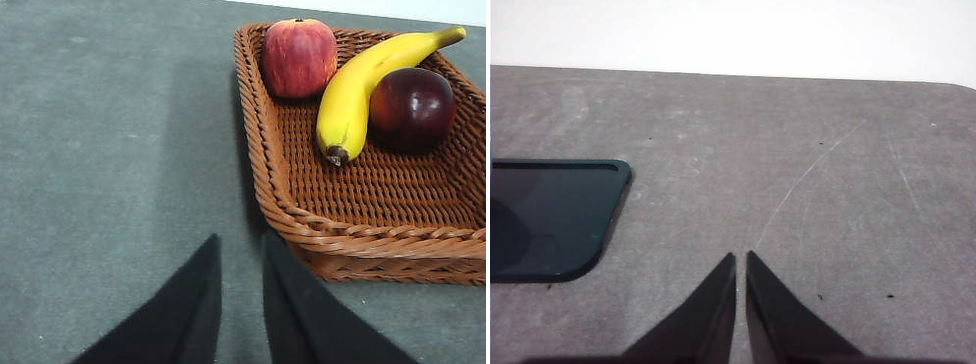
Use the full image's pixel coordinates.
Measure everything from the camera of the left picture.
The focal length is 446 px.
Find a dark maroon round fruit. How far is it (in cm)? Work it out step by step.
Location: (412, 107)
Opposite edges: (412, 68), (412, 153)
Size in pixels = 153 - 68 = 85 px
Real size: about 6.7 cm
Distance = focal length * real size / size in pixels = 446 * 6.7 / 85 = 35.2 cm
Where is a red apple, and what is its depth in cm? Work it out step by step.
Location: (299, 57)
Opposite edges: (297, 20), (301, 98)
Size in pixels = sqrt((301 - 297)^2 + (98 - 20)^2) = 78 px
Real size: about 6.8 cm
Distance = focal length * real size / size in pixels = 446 * 6.8 / 78 = 38.9 cm
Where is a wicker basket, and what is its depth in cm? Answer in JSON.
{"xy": [393, 241], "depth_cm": 20.7}
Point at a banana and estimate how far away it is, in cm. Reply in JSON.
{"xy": [363, 86], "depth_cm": 36.8}
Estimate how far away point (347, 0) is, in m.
0.713
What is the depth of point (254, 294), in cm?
24.5
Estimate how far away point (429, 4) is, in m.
0.721
